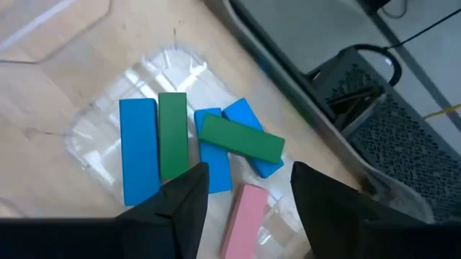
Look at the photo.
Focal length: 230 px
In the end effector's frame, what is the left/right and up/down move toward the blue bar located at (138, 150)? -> The alignment correction needed for the blue bar located at (138, 150) in the gripper frame is 3.5 inches left and 1.1 inches down.
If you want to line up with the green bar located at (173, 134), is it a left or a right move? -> Aligning the TCP with the green bar located at (173, 134) requires a shift to the left.
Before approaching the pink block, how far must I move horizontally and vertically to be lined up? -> For the TCP to aim directly at the pink block, the required in-plane correction is 0.1 inches left and 3.5 inches down.
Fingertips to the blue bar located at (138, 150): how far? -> Distance from the claw tips to the blue bar located at (138, 150) is estimated at 4.9 inches.
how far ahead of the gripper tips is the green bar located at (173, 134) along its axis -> The green bar located at (173, 134) lies ahead of the gripper tips, along the gripper axis, by 3.6 inches.
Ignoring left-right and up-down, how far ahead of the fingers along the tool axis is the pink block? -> Counting only the direction the gripper points, the pink block is ahead of the jaw tips by 3.0 inches.
